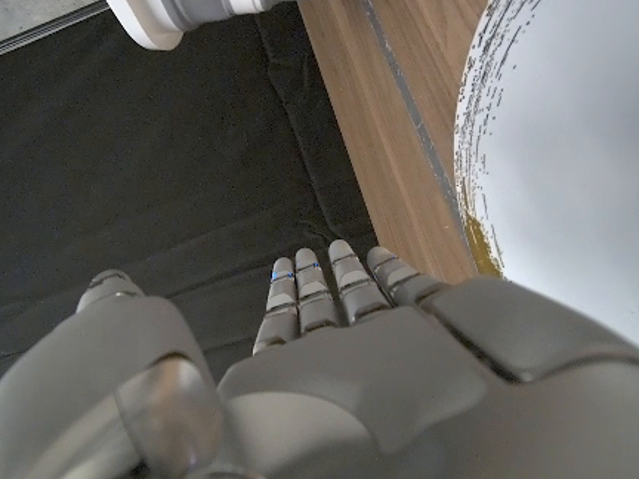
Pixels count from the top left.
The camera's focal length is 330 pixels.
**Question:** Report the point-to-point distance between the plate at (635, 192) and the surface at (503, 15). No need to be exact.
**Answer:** 11 cm

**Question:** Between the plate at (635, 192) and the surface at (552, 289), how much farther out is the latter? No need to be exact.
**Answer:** 6 cm

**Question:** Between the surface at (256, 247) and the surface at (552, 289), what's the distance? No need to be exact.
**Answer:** 44 cm

